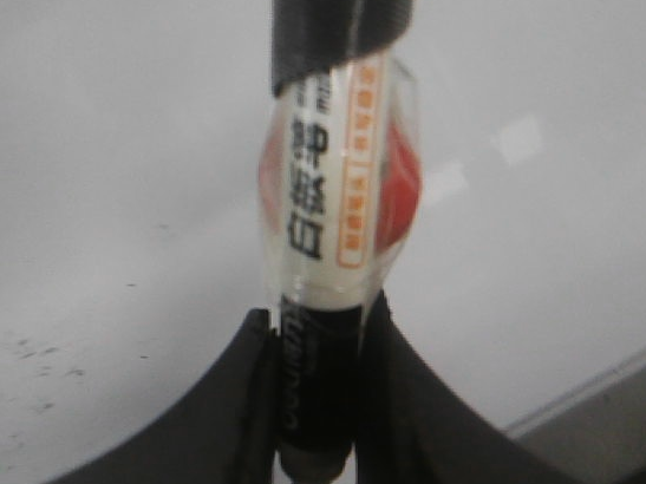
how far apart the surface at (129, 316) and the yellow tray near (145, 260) I can't spot any yellow tray.
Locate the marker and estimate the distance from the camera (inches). (338, 188), 3.4 inches
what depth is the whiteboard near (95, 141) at 8.1 inches.
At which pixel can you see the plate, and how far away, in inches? I'd need a view that shows the plate, and this one doesn't.
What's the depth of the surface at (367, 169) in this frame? 3.4 inches.
